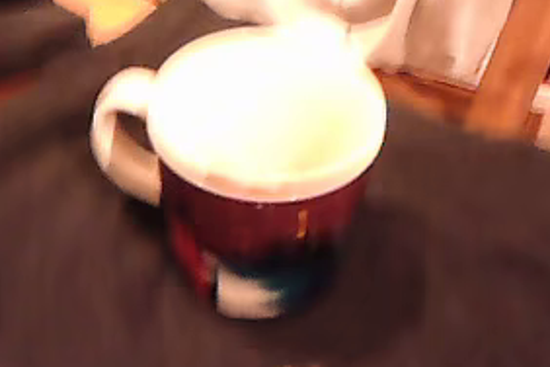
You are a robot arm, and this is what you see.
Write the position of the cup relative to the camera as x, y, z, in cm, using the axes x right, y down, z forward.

(0.0, -3.3, 34.4)

